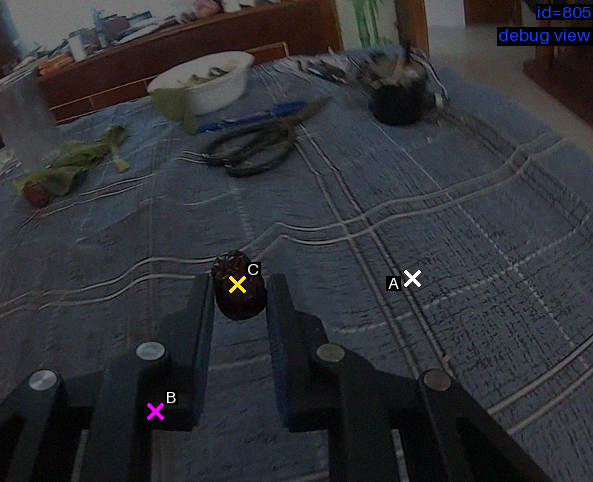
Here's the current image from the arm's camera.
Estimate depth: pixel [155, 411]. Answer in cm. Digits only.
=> 6.5
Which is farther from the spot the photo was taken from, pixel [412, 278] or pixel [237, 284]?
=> pixel [412, 278]
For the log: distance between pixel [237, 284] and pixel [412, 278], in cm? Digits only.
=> 11.9
